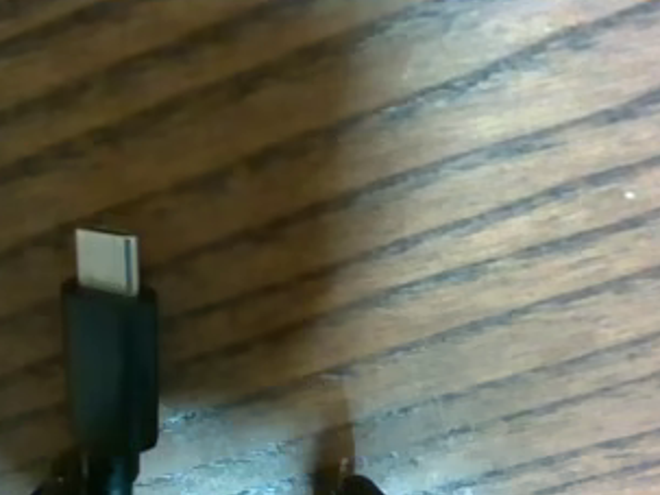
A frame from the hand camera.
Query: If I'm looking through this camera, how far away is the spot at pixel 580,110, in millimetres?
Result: 89 millimetres.
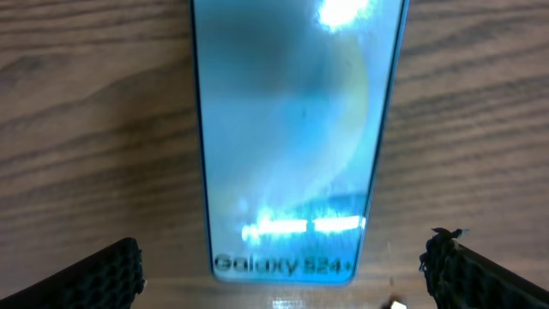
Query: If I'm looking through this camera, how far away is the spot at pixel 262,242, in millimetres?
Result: 134 millimetres.
